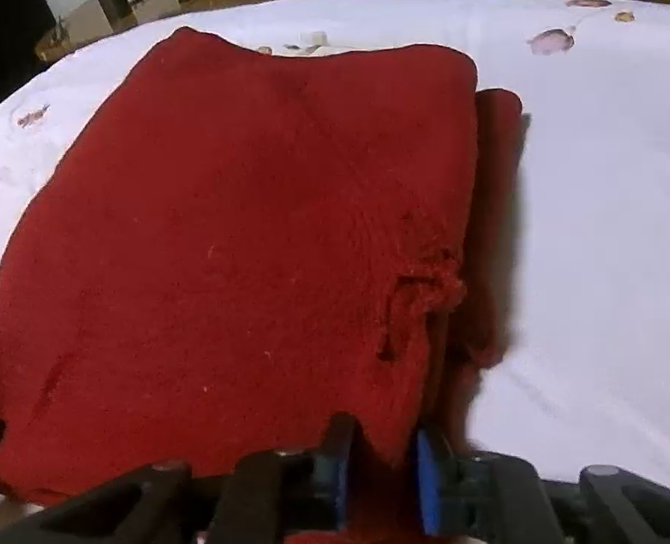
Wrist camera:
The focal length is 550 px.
[request] How much distance separates the camera from pixel (533, 5)? Report lengths in meters. Digits only.
[reply] 0.372
[request] How much distance separates the camera from pixel (40, 350)? Report lengths in meters. Digits only.
[reply] 0.202
[request] How much distance separates the camera from pixel (360, 233)? Report lengths in meters. Digits only.
[reply] 0.184
[request] How much distance separates the camera from pixel (119, 436)? Report lengths in meters. Digits only.
[reply] 0.159
[request] How much distance separates the camera from pixel (7, 121)? Report lengths in meters. Digits only.
[reply] 0.536
[request] How much distance separates the camera from pixel (39, 349)? Report lengths in meters. Digits only.
[reply] 0.202
